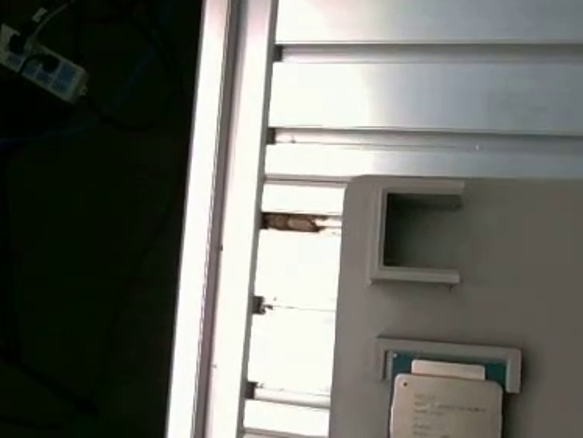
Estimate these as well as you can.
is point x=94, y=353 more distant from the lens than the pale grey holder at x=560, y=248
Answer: Yep.
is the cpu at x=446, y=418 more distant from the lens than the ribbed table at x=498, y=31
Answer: Nope.
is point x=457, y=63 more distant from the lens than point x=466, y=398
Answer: Yep.
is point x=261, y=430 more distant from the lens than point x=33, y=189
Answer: Nope.
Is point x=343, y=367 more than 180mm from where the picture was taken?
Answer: Yep.
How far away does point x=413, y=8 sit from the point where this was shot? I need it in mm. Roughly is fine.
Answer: 293mm.
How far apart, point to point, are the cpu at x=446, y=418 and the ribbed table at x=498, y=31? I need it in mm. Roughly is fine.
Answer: 168mm.
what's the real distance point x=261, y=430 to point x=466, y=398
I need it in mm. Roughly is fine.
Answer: 95mm.
